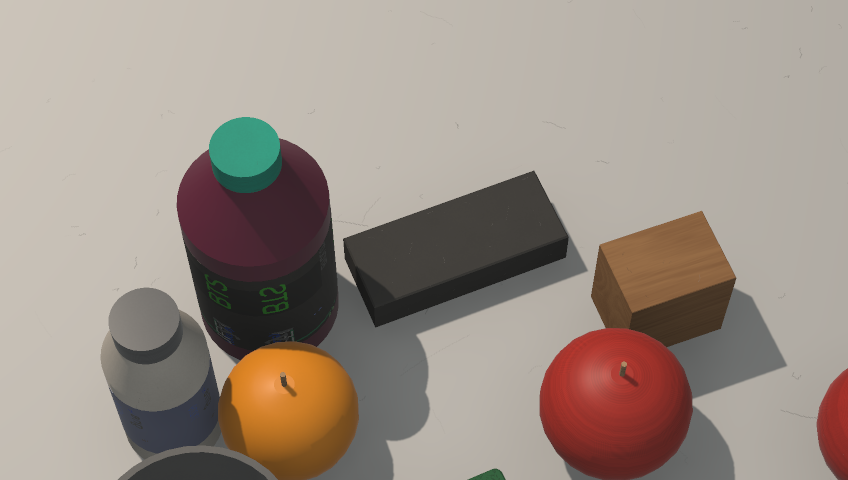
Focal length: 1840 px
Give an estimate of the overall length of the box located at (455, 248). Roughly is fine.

Around 10cm, longest side.

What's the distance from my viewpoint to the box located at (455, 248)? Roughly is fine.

The depth is 89cm.

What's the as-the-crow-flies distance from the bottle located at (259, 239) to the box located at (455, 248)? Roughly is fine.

Roughly 13cm in a straight line.

